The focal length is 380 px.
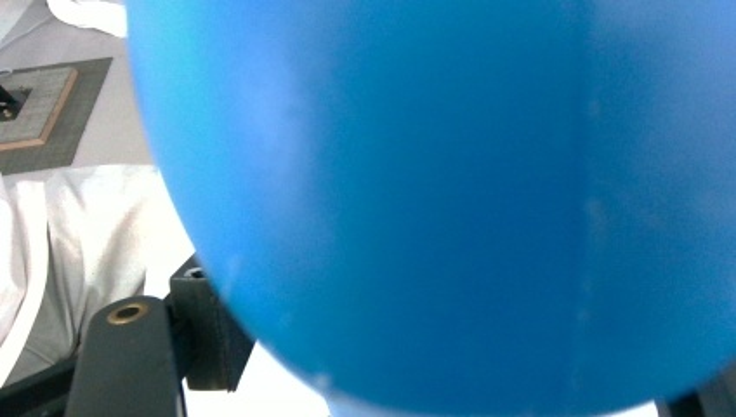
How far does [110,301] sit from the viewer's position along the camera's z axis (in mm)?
364

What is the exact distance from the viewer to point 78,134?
1236 mm

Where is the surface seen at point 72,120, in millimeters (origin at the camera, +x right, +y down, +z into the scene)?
(-1009, -298, 1279)

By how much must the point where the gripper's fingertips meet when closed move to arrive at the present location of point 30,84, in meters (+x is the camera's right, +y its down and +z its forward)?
(-1.248, -0.462, 1.267)

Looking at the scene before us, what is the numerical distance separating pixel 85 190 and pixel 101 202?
0.024 metres

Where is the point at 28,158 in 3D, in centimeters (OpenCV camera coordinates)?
(-106.6, -15.4, 117.9)

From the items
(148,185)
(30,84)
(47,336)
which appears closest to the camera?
(47,336)

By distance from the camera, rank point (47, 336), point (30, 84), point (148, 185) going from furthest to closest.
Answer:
point (30, 84)
point (148, 185)
point (47, 336)

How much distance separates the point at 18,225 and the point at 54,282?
0.190ft

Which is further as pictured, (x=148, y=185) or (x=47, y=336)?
(x=148, y=185)

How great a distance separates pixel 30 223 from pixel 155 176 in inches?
4.35

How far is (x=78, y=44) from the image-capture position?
157.5cm

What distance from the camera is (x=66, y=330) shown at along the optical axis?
346mm

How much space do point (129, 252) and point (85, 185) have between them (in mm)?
87

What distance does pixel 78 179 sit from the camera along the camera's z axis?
1.271ft

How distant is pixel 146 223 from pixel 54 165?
1.091 metres

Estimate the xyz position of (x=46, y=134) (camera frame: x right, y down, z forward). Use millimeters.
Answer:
(-1051, -240, 1225)

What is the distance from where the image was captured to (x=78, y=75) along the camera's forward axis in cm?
144.0

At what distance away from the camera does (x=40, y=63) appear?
1.499 metres

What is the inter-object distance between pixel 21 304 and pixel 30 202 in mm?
108

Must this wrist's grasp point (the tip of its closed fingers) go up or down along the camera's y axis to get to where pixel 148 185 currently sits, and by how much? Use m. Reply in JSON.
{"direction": "up", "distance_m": 0.030}

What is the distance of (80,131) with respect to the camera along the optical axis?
1.246m

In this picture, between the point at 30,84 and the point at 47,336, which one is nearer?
the point at 47,336

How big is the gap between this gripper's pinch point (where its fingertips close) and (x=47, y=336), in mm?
369

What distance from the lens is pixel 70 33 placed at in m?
1.632
